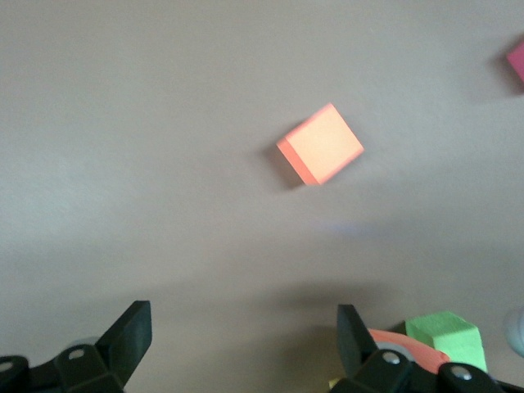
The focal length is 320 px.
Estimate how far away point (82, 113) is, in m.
0.36
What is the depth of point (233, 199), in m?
0.38
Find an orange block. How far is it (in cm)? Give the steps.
Pixel: (322, 145)
Edges: (293, 167), (348, 126)
Apparent span = √((348 − 293)² + (167 − 126)²) = 69 px
Physical span ≈ 7.7 cm
Distance = focal length × physical span ÷ apparent span = 320 × 7.7 ÷ 69 = 35.7 cm
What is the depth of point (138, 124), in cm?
36.7
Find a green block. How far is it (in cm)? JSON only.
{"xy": [443, 331], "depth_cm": 37.1}
